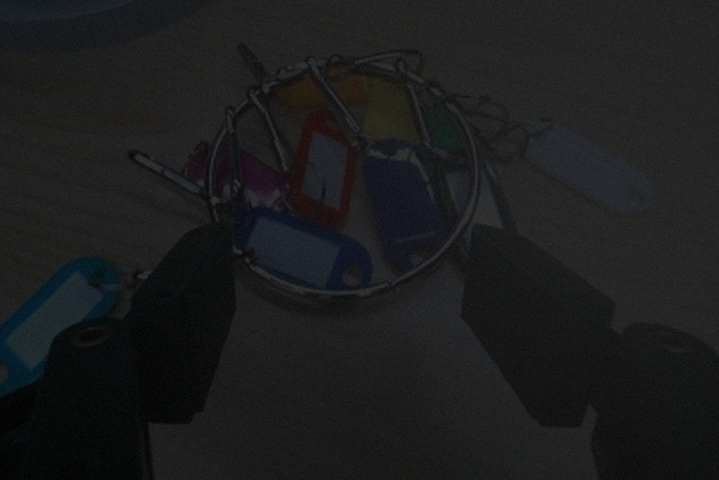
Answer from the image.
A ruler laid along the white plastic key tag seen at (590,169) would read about 4.7 centimetres.
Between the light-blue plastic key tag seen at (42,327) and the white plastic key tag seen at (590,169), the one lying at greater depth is the white plastic key tag.
